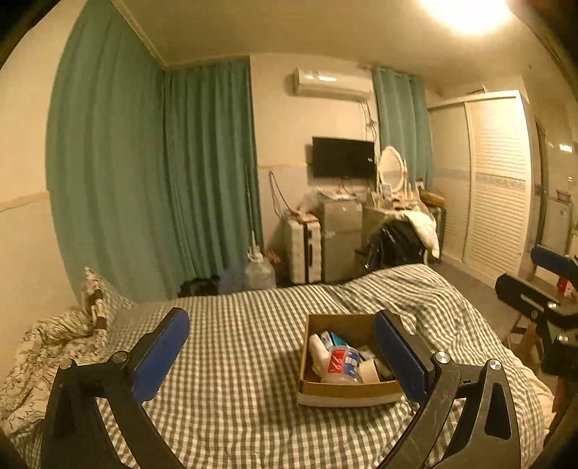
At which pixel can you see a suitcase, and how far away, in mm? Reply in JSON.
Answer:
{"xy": [303, 245], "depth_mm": 1934}

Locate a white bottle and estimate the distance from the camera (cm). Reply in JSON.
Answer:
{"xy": [318, 350], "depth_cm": 42.3}

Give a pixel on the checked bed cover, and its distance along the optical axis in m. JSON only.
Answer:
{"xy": [234, 343], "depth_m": 0.537}

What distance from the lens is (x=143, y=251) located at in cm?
135.2

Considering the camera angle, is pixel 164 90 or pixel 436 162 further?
pixel 436 162

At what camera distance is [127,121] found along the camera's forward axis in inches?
41.97

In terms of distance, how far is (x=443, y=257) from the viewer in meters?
2.28

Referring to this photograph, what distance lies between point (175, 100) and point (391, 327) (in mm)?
2542

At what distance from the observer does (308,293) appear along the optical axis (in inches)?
28.78

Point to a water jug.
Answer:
[258, 272]

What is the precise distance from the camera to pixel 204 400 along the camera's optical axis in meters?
0.37

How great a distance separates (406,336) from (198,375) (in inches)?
20.00

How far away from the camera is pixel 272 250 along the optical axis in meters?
2.34

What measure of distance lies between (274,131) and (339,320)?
2.06m

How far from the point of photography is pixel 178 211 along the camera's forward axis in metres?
2.08

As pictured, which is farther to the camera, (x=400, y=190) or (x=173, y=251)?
(x=400, y=190)

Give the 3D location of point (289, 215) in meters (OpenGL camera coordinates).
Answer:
(0.089, 0.303, -2.121)

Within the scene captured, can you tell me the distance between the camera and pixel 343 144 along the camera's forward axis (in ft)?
6.81

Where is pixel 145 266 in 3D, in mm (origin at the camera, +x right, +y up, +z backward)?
(-938, -133, -1336)

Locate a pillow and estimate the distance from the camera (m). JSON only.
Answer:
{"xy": [95, 292], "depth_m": 0.482}

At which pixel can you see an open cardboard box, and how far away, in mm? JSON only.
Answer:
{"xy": [310, 388], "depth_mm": 318}

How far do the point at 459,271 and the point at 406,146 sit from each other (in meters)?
1.62

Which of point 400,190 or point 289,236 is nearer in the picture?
point 289,236
